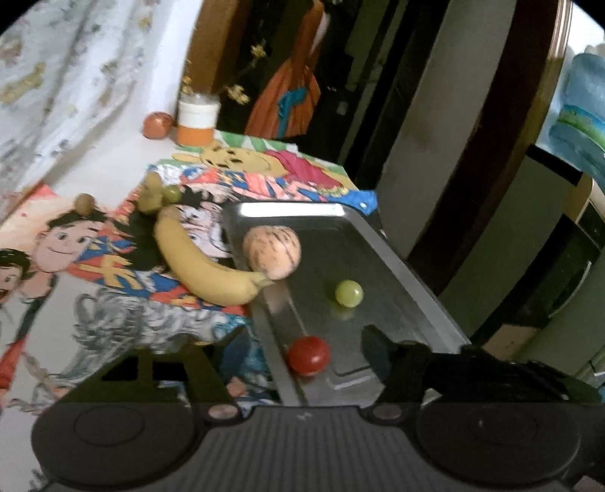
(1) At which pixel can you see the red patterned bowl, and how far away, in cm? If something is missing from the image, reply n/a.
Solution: n/a
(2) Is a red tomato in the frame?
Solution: Yep
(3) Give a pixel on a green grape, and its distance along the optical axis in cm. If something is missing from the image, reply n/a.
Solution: column 349, row 292, 26.4 centimeters
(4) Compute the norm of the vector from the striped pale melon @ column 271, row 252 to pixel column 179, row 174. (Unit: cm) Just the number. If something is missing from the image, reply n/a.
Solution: 24.3
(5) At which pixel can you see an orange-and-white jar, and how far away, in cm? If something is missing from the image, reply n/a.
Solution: column 197, row 119, 46.7 centimeters
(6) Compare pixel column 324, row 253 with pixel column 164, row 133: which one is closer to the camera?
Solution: pixel column 324, row 253
